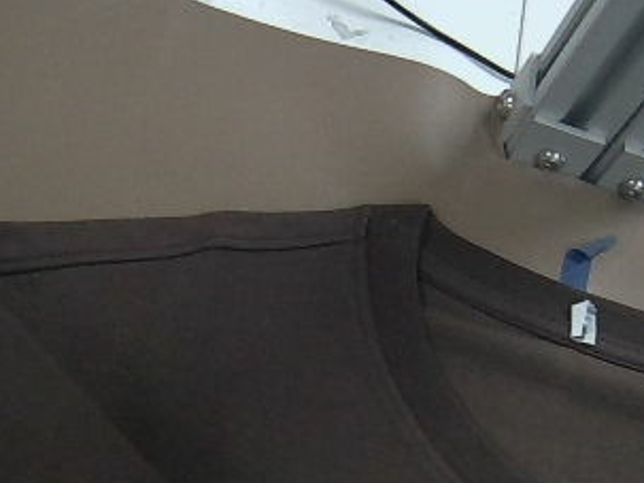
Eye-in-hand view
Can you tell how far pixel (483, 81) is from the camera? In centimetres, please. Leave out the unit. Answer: 54.2
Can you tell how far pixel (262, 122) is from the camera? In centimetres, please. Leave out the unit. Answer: 34.7
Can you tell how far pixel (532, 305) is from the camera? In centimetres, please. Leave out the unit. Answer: 33.1
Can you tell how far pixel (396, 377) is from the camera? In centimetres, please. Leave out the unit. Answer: 30.5
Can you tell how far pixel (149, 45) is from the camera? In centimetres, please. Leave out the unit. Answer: 35.3
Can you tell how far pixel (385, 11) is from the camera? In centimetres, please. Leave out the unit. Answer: 55.2
